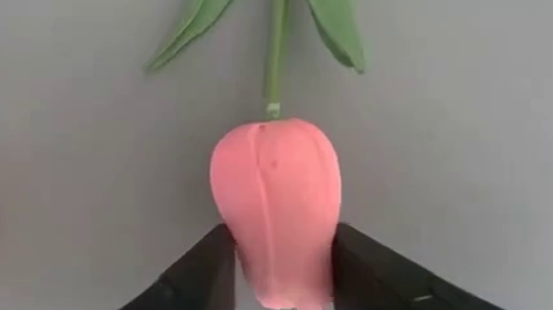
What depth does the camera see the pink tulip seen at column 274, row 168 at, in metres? Approx. 0.09 metres
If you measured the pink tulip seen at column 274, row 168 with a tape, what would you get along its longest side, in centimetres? Approx. 4 centimetres
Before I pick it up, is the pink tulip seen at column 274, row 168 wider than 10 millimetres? Yes
